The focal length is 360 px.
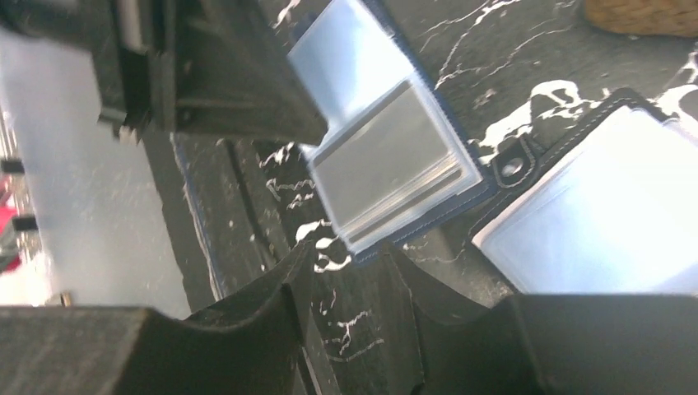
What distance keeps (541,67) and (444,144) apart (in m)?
0.06

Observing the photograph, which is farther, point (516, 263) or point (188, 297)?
point (188, 297)

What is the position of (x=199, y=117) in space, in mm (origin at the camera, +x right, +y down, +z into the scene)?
(-76, -43, 181)

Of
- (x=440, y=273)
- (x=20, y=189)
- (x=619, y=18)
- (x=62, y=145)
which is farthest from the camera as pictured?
(x=20, y=189)

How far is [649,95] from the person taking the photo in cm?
15.9

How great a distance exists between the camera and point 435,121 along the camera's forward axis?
19.7 centimetres

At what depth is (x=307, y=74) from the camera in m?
0.24

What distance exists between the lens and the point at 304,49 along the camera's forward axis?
0.24 m

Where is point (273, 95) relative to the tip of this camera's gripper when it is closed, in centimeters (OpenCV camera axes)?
(-3.5, -7.1, 2.5)

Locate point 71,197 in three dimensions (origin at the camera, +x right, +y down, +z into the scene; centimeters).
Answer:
(-41.0, -0.5, 52.0)

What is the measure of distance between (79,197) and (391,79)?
1.662 feet

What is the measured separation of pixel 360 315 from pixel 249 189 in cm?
14.4

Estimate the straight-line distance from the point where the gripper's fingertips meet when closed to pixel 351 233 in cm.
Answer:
8.0

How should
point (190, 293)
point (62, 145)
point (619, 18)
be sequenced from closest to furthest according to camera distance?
point (619, 18) < point (190, 293) < point (62, 145)

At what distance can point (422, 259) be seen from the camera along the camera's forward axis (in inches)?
8.78

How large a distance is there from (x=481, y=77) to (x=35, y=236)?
75.3 cm

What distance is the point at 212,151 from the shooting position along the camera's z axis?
0.33m

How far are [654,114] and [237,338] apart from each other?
19.5 cm

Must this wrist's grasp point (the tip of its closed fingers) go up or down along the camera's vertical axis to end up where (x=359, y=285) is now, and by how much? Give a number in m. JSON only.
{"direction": "down", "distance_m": 0.040}

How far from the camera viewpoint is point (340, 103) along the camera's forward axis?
0.753 ft

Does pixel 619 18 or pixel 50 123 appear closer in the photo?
pixel 619 18

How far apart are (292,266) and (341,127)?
0.460 feet

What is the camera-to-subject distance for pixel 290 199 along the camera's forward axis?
0.924ft

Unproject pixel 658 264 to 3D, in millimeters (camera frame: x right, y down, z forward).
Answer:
(133, 27, 152)

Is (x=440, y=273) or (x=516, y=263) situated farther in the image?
(x=440, y=273)

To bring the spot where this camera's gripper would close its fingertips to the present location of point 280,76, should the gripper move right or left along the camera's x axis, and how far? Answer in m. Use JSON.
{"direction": "left", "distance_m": 0.031}

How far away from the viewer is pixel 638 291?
158mm
